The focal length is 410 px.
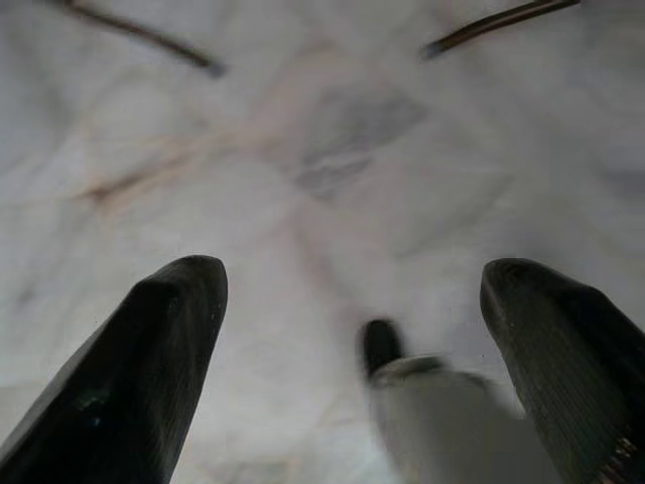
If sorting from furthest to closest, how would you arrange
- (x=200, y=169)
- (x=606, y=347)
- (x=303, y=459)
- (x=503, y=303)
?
(x=200, y=169), (x=303, y=459), (x=503, y=303), (x=606, y=347)

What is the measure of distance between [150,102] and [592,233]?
902mm

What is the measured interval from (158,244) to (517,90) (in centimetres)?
75.5

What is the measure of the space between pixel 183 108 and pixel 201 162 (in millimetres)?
118

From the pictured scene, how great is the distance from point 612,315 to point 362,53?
2.680ft

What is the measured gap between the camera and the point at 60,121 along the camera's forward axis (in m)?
0.801

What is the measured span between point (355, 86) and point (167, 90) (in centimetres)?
36.5

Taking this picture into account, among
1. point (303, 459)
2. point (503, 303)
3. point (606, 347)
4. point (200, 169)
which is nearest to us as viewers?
point (606, 347)

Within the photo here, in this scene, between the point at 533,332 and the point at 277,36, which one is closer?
the point at 533,332

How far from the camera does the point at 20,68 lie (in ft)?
2.692

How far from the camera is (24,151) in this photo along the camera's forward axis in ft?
2.621

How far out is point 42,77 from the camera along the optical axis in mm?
815

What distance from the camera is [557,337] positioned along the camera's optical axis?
70mm

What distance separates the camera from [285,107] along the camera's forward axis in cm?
77.4

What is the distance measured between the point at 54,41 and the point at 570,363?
1055mm

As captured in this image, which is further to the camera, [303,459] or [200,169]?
[200,169]

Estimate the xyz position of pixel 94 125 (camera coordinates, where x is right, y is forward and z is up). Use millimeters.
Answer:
(-459, 795, 235)

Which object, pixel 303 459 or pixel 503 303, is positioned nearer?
pixel 503 303

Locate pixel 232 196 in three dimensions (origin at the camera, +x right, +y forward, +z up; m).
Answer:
(-0.175, 0.747, 0.089)

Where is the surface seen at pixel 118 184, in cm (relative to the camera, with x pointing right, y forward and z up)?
(-40.0, 77.6, 11.7)

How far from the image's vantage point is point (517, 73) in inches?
31.89

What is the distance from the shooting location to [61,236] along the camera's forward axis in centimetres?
77.2

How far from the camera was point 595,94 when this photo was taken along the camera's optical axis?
2.656 ft
